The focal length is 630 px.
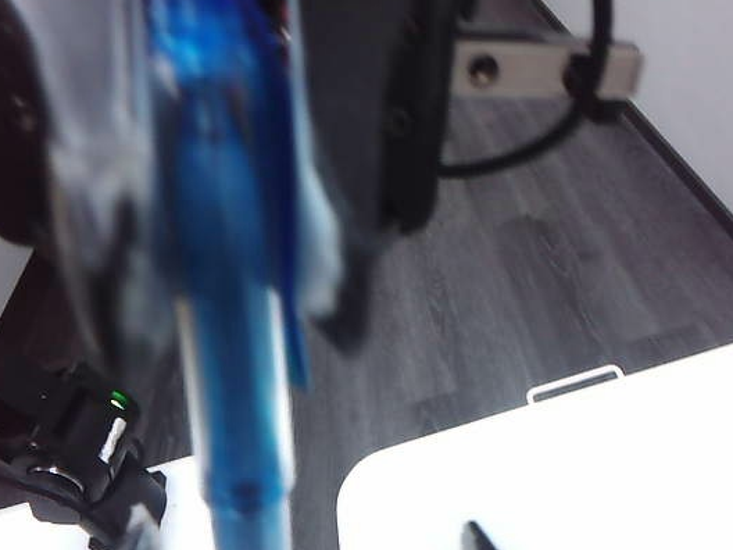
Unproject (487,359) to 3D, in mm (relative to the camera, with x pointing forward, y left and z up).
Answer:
(1474, -285, -197)

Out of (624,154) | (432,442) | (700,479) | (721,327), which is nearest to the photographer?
(700,479)

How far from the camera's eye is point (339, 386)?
1.563 meters

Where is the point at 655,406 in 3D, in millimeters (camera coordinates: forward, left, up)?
(528, -242, -110)

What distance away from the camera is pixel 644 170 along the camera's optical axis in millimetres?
1782

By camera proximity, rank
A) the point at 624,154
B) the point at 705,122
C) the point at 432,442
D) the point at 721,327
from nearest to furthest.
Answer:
the point at 432,442, the point at 721,327, the point at 705,122, the point at 624,154

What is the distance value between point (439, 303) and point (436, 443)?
3.599 ft

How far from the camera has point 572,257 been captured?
162.4cm

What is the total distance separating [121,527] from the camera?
0.468 meters

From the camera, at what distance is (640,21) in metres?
1.772

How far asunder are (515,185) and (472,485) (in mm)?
1510

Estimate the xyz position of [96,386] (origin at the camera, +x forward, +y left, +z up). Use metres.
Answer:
(0.442, 0.189, -0.078)

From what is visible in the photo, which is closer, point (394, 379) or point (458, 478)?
point (458, 478)

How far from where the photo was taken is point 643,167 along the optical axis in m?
1.790

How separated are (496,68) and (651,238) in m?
1.599

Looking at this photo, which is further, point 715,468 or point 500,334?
point 500,334

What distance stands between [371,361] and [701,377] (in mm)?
1098

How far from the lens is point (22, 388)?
0.405 m

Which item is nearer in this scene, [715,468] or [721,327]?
[715,468]

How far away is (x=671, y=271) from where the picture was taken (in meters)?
1.486

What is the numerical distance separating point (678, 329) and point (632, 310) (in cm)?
10.8

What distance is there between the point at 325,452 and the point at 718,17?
131.0cm

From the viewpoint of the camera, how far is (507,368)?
1.435 m
